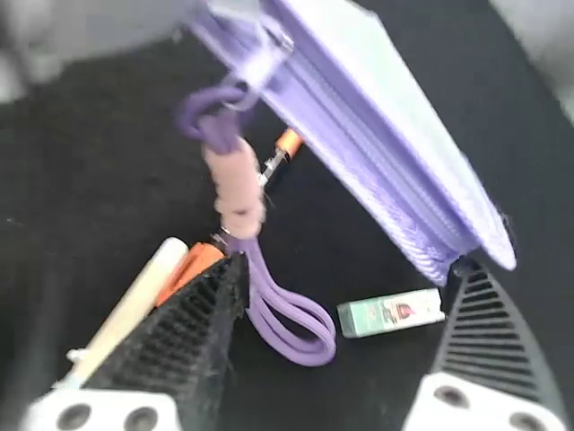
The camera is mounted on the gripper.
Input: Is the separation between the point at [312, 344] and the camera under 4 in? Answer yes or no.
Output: no
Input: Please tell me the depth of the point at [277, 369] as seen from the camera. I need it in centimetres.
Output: Estimated at 19.7 cm.
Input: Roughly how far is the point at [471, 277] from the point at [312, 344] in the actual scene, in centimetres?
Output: Just about 11.0 cm.
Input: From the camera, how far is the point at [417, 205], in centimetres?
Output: It's roughly 13.1 cm from the lens.
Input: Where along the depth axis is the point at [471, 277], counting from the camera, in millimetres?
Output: 116 mm from the camera.
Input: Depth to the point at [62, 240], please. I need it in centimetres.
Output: I'd say 18.0 cm.
